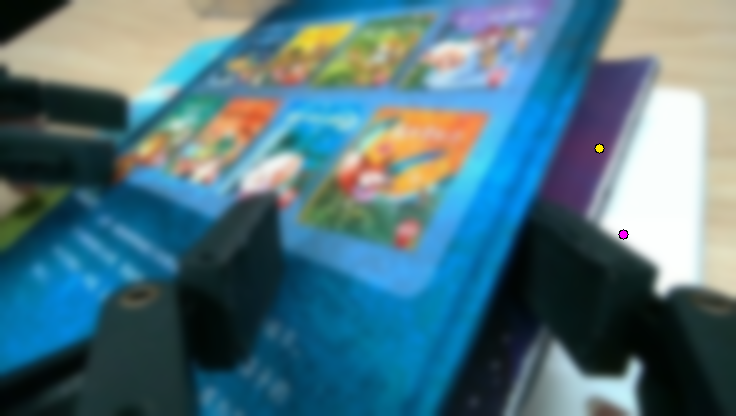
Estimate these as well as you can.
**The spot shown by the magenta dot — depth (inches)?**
around 4.9 inches

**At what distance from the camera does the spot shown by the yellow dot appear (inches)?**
around 4.8 inches

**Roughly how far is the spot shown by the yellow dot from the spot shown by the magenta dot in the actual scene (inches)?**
around 1.2 inches

